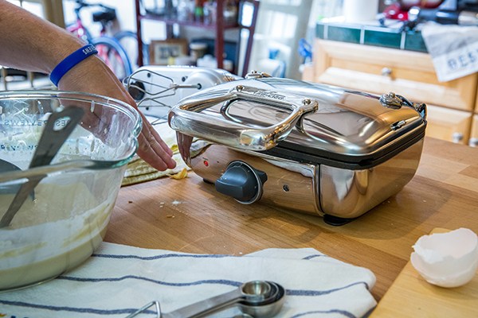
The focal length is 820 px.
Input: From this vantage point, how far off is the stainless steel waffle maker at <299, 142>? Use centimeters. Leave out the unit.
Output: 94.0
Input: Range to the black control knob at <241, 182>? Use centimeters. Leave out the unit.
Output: 98.8
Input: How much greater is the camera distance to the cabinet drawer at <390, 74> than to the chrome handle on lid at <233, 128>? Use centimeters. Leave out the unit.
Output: 133.1
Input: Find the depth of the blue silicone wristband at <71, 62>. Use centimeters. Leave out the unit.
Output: 103.6
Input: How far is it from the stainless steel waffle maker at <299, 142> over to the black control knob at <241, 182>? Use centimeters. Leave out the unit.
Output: 9.4
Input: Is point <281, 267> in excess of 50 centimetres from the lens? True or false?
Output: true
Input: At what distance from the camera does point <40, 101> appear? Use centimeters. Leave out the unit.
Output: 100.5
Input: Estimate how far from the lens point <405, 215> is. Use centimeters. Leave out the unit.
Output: 100.1
